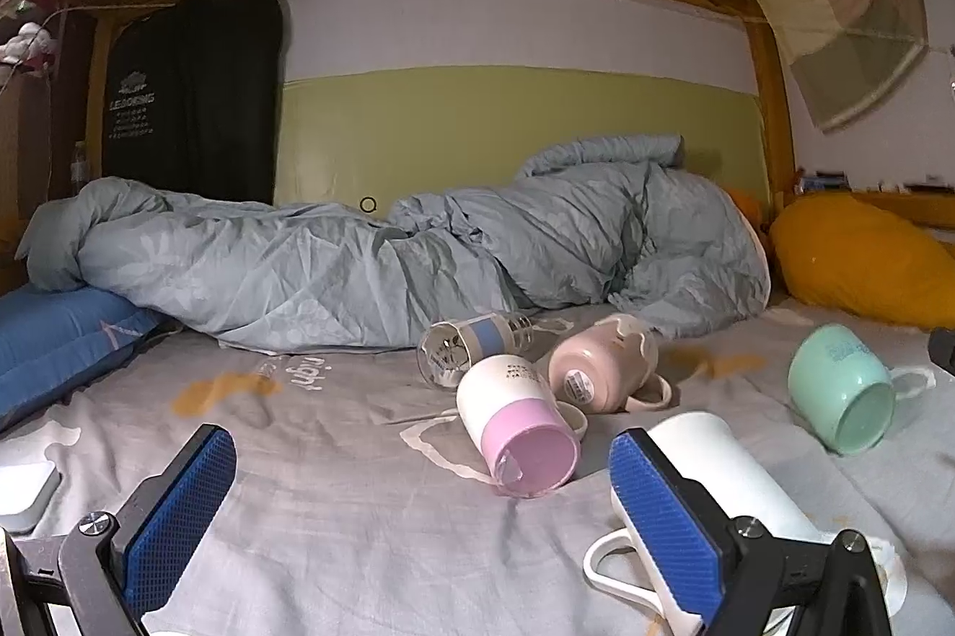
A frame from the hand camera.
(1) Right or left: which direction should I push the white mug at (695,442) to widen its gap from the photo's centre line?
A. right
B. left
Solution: A.
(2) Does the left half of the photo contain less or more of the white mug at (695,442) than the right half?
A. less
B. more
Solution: A.
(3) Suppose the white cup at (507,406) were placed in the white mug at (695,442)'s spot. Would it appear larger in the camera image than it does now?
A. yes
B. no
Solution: A.
